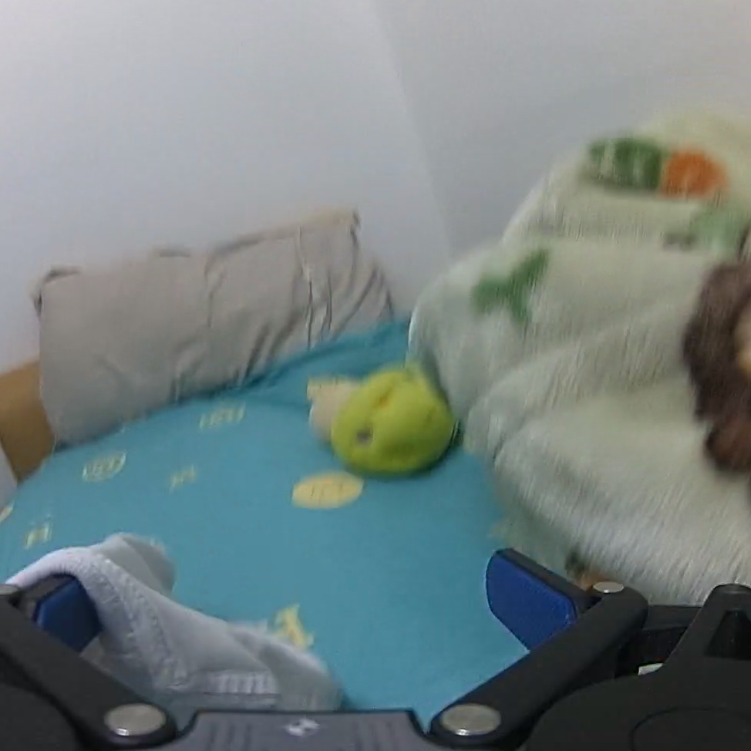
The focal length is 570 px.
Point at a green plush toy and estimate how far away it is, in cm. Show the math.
Location: (392, 422)
Edge pixels: (354, 388), (432, 466)
Apparent size = √((432 − 354)² + (466 − 388)²) = 110 px
Real size ≈ 11.1 cm
Depth = focal length × real size ÷ apparent size = 570 × 11.1 ÷ 110 = 57.5 cm
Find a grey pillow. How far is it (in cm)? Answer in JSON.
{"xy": [210, 304], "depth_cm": 99.3}
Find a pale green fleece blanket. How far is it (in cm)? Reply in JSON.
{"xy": [644, 404], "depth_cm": 18.5}
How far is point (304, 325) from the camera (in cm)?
100.0
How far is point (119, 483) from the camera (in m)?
0.754
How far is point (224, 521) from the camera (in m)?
0.553
